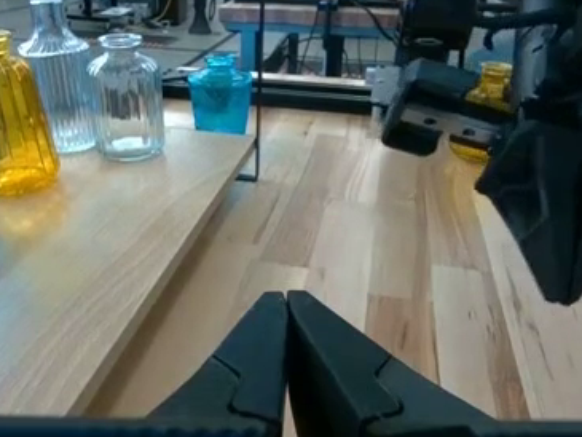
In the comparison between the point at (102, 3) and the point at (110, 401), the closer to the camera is the point at (110, 401).
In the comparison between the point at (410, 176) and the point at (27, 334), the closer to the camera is the point at (27, 334).
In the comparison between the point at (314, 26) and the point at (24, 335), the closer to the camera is the point at (24, 335).
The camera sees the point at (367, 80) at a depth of thirty-one inches.
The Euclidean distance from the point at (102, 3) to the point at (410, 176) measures two hundred fourteen inches.
